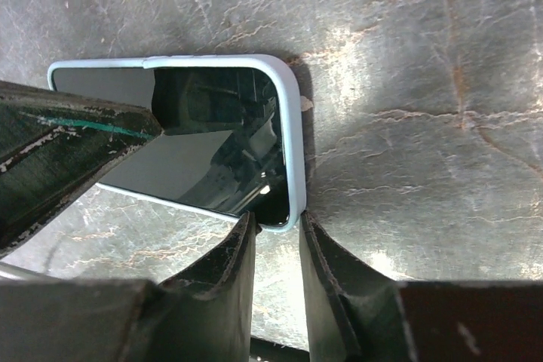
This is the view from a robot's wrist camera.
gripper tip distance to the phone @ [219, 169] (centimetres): 3.6
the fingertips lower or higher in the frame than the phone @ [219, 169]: lower
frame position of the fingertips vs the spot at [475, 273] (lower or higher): higher
